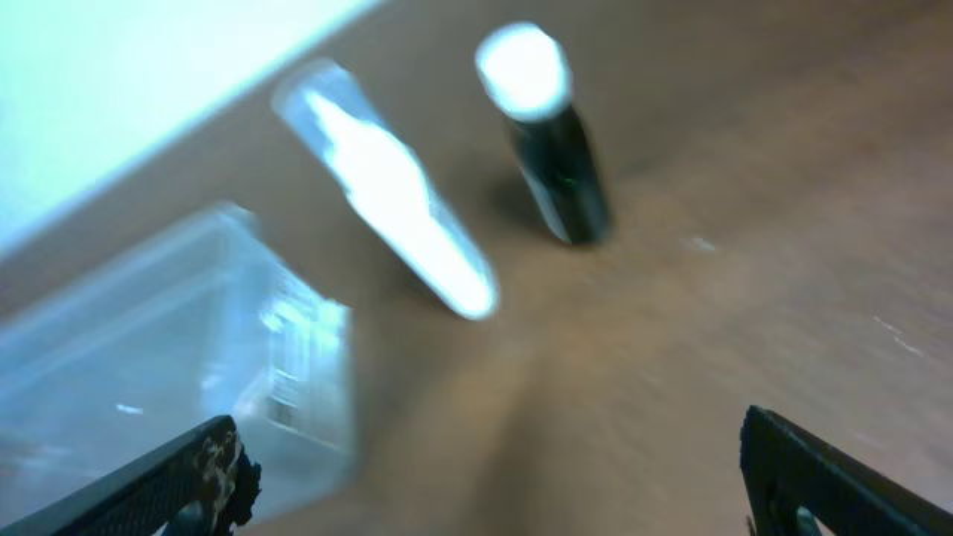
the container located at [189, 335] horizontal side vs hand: Left.
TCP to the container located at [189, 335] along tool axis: 188 mm.
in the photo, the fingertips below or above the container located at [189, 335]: Below.
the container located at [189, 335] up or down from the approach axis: Down.
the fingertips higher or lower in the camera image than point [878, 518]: Higher.
